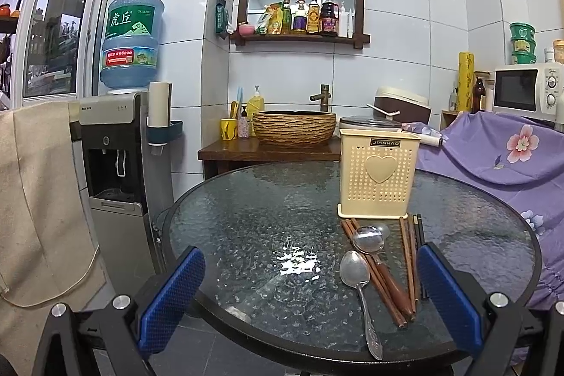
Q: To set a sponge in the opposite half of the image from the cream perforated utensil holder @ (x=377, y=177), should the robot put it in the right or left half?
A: left
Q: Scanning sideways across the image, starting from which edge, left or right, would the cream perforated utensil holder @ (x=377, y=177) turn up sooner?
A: right
